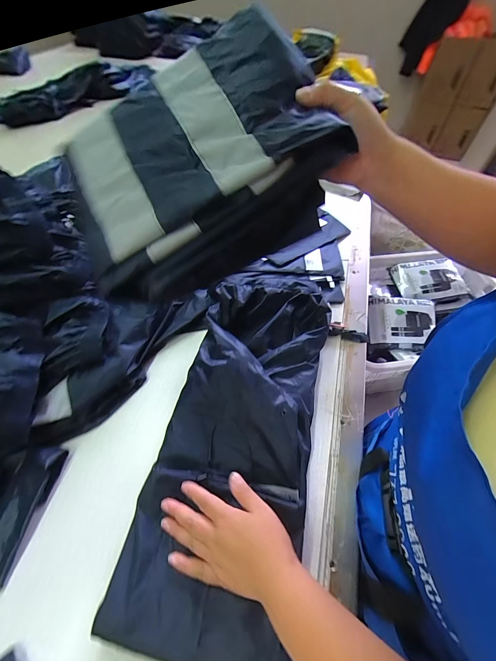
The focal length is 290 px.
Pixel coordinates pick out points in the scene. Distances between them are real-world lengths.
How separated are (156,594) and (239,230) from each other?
393mm

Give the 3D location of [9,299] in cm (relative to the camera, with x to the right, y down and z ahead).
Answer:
(-37.7, -4.8, 46.0)

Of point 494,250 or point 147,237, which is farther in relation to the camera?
point 494,250

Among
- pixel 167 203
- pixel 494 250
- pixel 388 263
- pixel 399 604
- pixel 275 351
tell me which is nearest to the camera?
pixel 167 203

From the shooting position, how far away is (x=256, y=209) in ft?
0.85

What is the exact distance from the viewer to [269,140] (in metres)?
0.25

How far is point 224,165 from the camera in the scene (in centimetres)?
25.6

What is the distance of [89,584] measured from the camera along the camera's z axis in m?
0.35

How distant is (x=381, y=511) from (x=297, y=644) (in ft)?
0.49

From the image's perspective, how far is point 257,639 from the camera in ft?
0.98

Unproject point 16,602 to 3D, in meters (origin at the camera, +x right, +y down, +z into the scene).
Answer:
(-0.267, 0.314, 0.334)

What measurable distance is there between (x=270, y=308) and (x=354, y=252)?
1.100 ft

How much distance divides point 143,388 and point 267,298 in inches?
11.02

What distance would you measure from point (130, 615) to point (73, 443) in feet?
0.77

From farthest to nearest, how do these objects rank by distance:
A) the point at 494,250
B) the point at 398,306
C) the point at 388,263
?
the point at 388,263 → the point at 398,306 → the point at 494,250

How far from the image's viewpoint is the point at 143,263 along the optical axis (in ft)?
0.80

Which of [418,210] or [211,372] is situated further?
[211,372]

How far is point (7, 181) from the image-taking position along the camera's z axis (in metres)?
0.48

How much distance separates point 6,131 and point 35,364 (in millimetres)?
1117

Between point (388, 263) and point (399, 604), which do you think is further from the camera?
point (388, 263)

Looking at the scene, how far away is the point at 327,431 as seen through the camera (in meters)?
0.46

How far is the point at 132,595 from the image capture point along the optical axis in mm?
313

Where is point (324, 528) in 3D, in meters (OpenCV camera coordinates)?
(0.103, 0.265, 0.386)
